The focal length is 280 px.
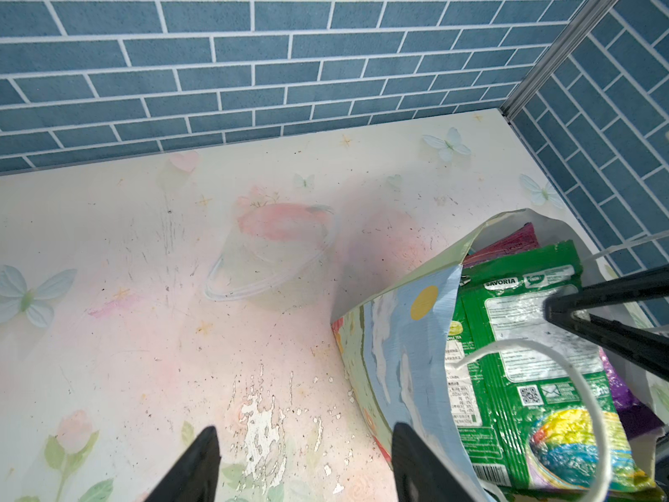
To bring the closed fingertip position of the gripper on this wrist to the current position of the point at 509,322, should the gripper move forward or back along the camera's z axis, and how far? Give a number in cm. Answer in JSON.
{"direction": "forward", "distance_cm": 13.0}

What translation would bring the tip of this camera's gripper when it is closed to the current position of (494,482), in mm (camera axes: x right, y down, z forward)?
(124, 95, 112)

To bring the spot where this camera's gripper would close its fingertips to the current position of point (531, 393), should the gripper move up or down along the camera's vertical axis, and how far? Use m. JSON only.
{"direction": "down", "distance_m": 0.034}

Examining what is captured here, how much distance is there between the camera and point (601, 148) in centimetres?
71.9

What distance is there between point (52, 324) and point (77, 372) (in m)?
0.079

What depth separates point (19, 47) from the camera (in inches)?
13.51

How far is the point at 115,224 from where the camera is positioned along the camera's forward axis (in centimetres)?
43.9

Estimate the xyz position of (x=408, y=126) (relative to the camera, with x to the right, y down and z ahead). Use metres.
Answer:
(0.170, -0.273, 0.719)

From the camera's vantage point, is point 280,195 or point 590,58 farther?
point 590,58

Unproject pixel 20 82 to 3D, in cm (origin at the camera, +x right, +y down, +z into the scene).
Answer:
(-44.2, -22.3, 36.9)

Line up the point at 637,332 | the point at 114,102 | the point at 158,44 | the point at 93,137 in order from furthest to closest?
1. the point at 93,137
2. the point at 114,102
3. the point at 158,44
4. the point at 637,332

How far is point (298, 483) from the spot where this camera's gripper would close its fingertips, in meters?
0.351

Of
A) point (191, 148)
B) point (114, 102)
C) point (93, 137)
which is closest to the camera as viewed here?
point (114, 102)

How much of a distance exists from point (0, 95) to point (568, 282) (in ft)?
2.286

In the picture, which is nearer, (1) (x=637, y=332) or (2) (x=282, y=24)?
(1) (x=637, y=332)

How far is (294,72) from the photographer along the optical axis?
20.92 inches

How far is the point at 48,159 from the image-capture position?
0.467 m

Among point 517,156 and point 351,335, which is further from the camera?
point 517,156

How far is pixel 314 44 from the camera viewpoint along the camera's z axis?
0.504 m

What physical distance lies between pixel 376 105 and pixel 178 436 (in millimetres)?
703

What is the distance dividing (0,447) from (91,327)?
0.516 ft

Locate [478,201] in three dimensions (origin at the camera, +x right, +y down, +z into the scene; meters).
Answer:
(0.309, -0.096, 0.662)

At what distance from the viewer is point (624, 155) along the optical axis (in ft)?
2.249

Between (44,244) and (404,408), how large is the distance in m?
0.558

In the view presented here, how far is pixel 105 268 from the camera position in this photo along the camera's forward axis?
0.406 m

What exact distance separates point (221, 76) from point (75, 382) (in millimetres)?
489

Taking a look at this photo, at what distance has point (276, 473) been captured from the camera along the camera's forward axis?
0.349m
